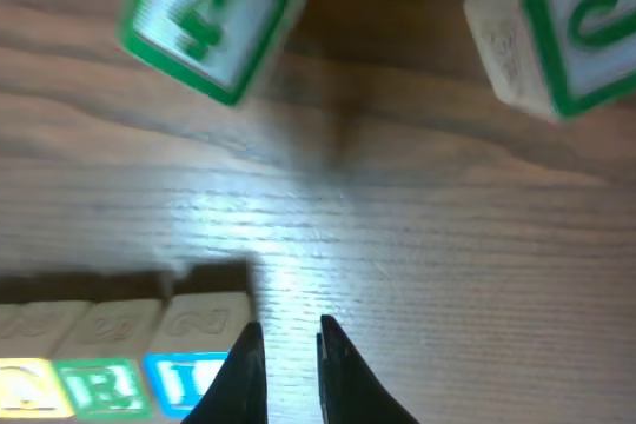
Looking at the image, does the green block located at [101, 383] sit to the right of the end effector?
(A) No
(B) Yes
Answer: (A)
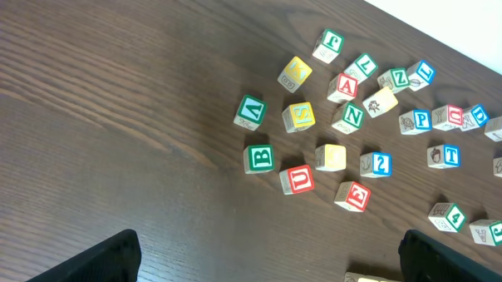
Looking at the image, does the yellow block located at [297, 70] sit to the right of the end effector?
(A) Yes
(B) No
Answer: (A)
